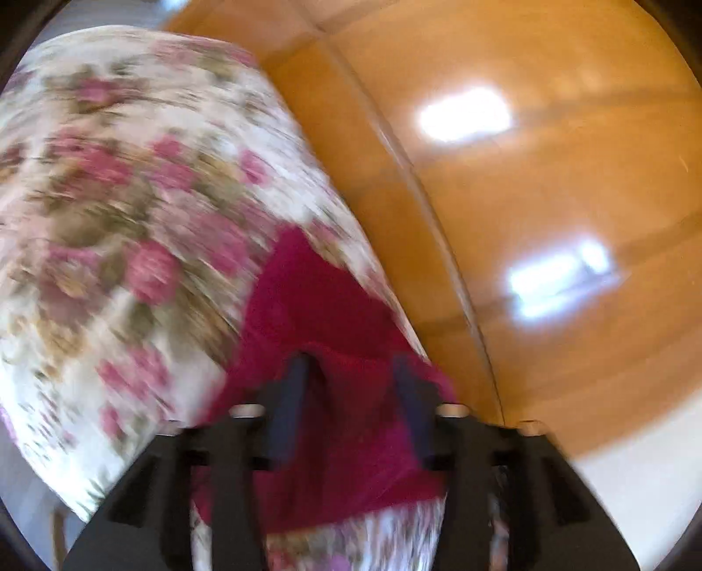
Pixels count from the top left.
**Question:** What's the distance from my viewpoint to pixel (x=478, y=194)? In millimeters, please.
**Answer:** 476 mm

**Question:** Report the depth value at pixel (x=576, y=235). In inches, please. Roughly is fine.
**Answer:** 17 in

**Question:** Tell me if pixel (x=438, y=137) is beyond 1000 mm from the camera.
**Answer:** no

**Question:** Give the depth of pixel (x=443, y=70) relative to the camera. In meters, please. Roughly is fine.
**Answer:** 0.37 m

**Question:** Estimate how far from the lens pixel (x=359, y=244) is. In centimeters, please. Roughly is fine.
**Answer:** 49 cm

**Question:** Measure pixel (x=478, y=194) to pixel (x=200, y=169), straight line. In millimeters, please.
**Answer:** 485 mm

